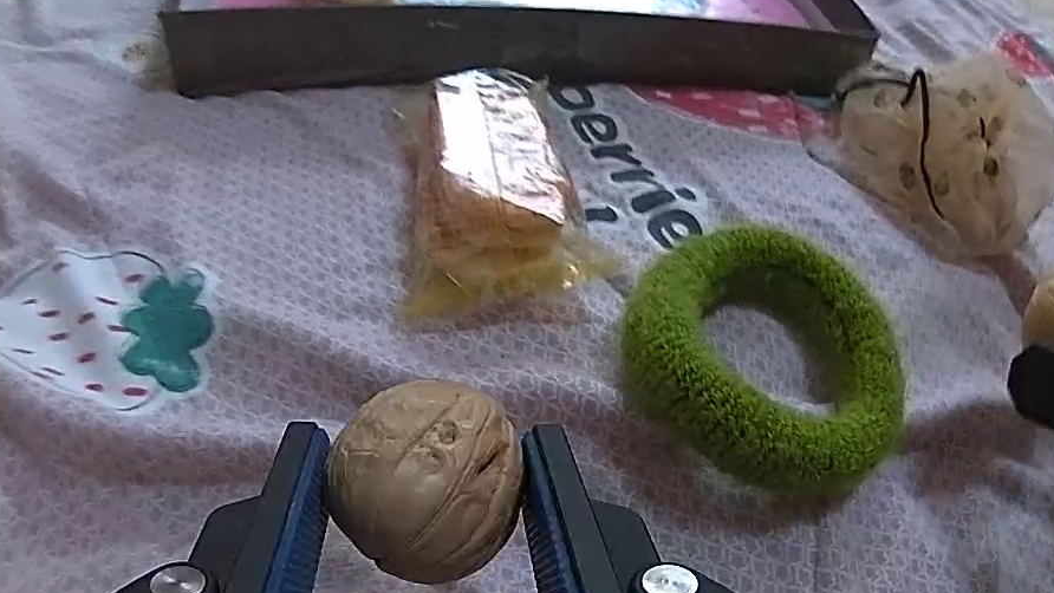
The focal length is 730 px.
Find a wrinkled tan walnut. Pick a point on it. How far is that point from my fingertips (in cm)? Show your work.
Where the fingertips would meet: at (429, 445), depth ~ 13.1 cm
Wrinkled tan walnut: at (427, 467), depth ~ 10.4 cm
Ahead = object depth - fingertip depth = 10.4 - 13.1 = -2.7 cm
Right of the fingertips ~ 0.0 cm
Down from the fingertips ~ -0.4 cm
Distance = sqrt(ahead**2 + right**2 + down**2) = sqrt((-2.7)**2 + 0.0**2 + (-0.4)**2) = 2.7 cm
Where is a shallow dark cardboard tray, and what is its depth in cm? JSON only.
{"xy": [222, 51], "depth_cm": 25.5}
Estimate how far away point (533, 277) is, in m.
0.186
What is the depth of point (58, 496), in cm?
14.3
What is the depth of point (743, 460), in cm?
13.7
